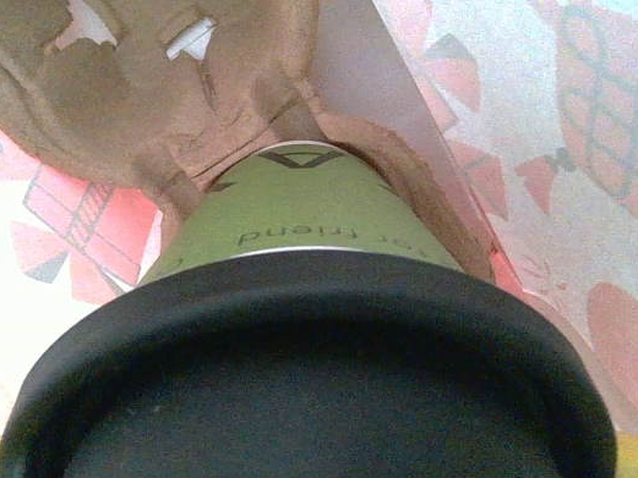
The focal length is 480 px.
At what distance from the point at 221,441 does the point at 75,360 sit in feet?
0.076

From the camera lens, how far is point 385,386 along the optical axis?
6.4 cm

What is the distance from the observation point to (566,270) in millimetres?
213

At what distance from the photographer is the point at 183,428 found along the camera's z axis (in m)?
0.062

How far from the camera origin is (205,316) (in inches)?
2.52

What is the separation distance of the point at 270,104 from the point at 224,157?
0.024 m

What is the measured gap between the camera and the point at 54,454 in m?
0.069

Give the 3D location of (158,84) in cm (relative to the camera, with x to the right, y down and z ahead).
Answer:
(-5.8, -5.6, 17.5)

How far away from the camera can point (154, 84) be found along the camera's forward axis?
0.175 meters

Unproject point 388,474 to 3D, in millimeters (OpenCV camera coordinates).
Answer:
(8, 28, 57)

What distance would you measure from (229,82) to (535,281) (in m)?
0.156

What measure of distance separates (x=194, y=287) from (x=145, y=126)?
0.127m

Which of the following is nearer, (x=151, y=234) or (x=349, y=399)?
(x=349, y=399)

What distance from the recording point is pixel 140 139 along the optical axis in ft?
0.574

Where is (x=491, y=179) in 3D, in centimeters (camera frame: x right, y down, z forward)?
(7.0, -2.4, 19.7)

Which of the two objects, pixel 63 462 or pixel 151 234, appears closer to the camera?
pixel 63 462

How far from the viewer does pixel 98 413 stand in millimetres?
71

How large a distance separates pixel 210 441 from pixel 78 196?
15.4cm

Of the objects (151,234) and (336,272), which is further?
(151,234)

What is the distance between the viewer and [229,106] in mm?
170

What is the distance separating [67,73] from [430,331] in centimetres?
15.8
